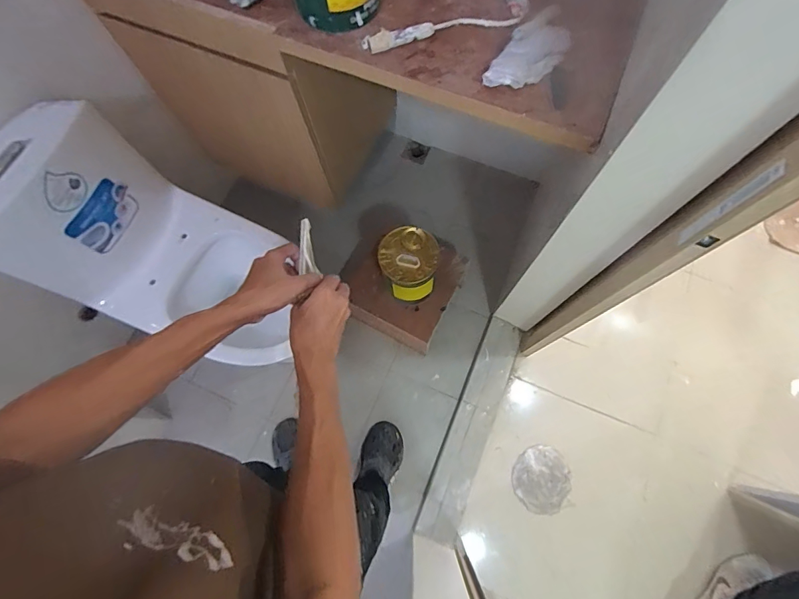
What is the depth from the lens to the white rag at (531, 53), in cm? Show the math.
Edge pixels: (558, 11), (485, 87)
Real size across the line of sight ≈ 17.7 cm
Size in pixels = √((558 − 485)² + (87 − 11)²) = 105 px
Focal length ≈ 430 px
Depth = focal length × real size ÷ size in pixels = 430 × 17.7 ÷ 105 = 72.5 cm
